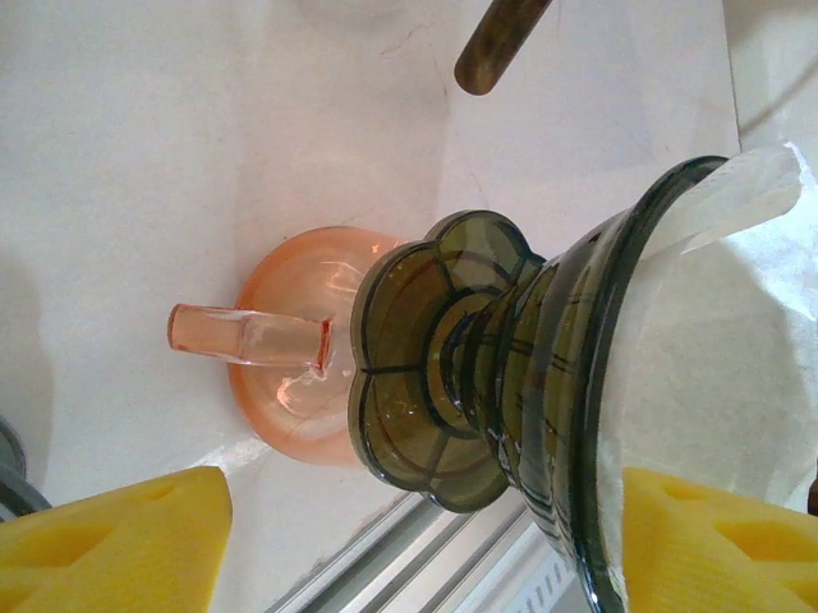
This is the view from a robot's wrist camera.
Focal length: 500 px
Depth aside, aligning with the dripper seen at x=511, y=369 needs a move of 20 millimeters to the right and 13 millimeters up.
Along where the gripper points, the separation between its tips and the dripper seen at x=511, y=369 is 22 millimeters.
